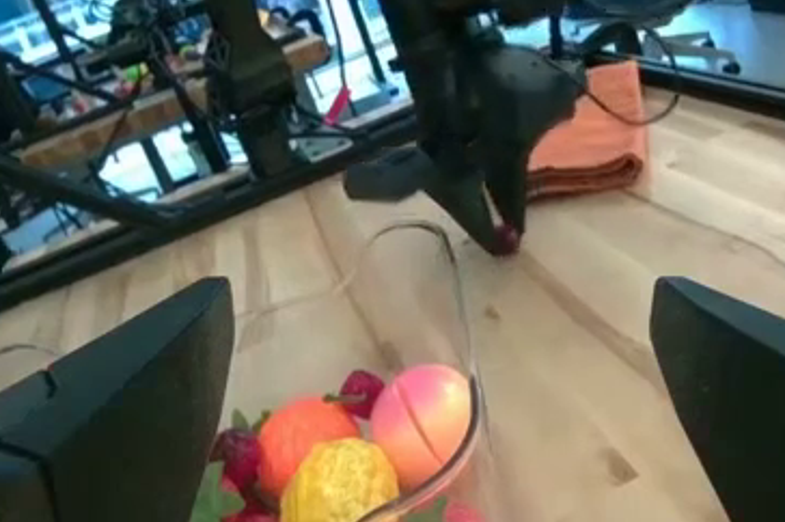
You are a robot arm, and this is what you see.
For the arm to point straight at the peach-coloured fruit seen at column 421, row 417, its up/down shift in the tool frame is 14.0 centimetres down.
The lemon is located 19.1 centimetres from the end effector's fingertips.
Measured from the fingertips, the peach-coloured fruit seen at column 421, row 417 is 20.4 centimetres away.
